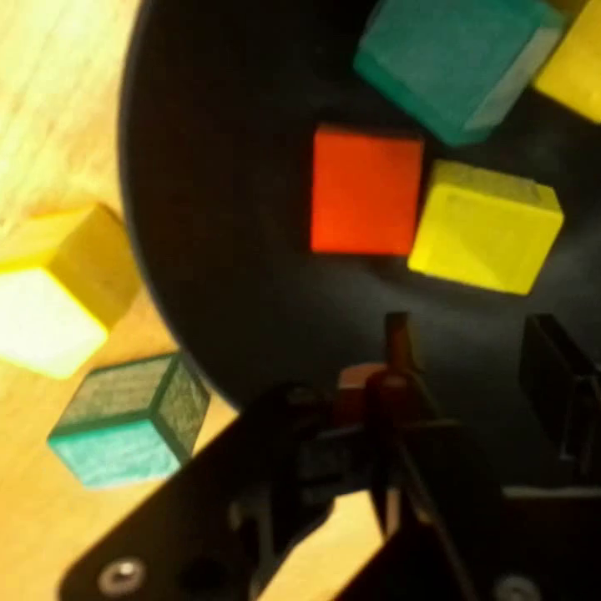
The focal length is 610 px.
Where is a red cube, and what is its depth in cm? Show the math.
Location: (366, 191)
Opposite edges: (363, 255), (369, 135)
Size in the image = sqrt((369 - 363)^2 + (255 - 135)^2) = 120 px
True size: about 3.1 cm
Distance from the camera = focal length * true size / size in the image = 610 * 3.1 / 120 = 15.8 cm
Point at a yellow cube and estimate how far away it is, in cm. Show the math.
Location: (487, 224)
Opposite edges: (422, 214), (551, 245)
Size in the image = sqrt((551 - 422)^2 + (245 - 214)^2) = 133 px
True size: about 3.5 cm
Distance from the camera = focal length * true size / size in the image = 610 * 3.5 / 133 = 16.1 cm
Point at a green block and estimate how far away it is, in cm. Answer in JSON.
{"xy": [453, 58], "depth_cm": 12.9}
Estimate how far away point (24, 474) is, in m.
0.273
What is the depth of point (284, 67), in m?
0.152
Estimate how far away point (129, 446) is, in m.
0.203
